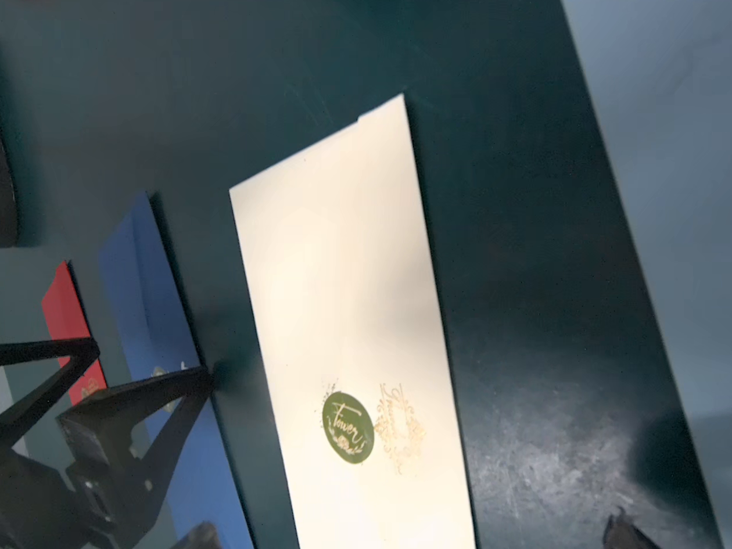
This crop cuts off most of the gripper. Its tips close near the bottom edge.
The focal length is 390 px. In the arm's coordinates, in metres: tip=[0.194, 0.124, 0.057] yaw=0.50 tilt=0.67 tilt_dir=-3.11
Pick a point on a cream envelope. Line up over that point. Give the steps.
Cream envelope: at (332, 228)
Spot straight below the gripper: (491, 460)
Error right in the image ≈ -0.072 m
Error up in the image ≈ 0.075 m
Image right, in the arm's axes = (cos(yaw), sin(yaw)) = (cos(0.50), sin(0.50)) = (0.878, 0.479)
Image up, in the arm's axes = (-sin(yaw), cos(yaw)) = (-0.479, 0.878)
Move = error right × image right + error up × image up = -0.072 × (0.878, 0.479) + 0.075 × (-0.479, 0.878) = (-0.099, 0.031) m
Target = tip + move = (0.194, 0.124) + (-0.099, 0.031) = (0.095, 0.155) m
Distance to move = √((-0.099)² + 0.031²) = 0.104 m
Lined up before moving (within 0.02 m)? 0.104 ≥ 0.02, so no
